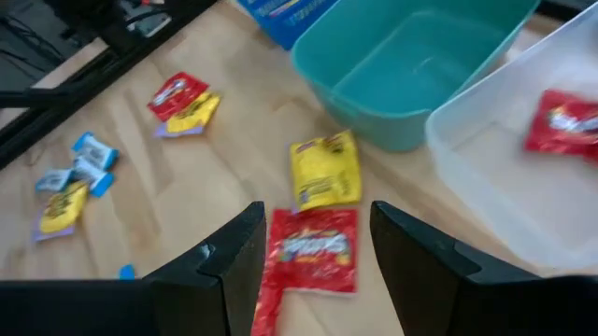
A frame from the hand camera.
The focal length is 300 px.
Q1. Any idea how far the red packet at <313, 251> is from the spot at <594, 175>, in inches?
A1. 8.7

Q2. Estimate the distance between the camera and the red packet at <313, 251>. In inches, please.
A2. 10.4

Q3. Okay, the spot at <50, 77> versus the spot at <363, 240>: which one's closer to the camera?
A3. spot at <363, 240>

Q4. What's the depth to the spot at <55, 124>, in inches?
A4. 20.0

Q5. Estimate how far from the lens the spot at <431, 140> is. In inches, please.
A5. 8.4

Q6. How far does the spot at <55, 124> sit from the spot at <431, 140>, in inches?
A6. 22.9

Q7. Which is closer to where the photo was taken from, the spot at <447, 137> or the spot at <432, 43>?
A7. spot at <447, 137>

